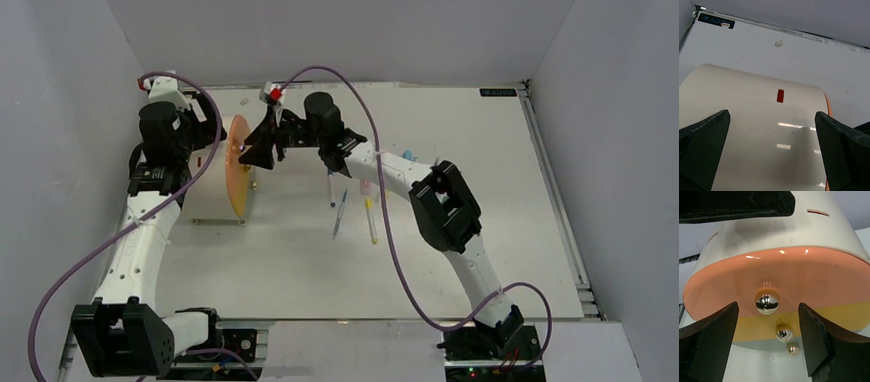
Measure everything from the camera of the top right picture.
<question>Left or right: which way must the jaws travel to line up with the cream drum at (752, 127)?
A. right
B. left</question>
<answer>B</answer>
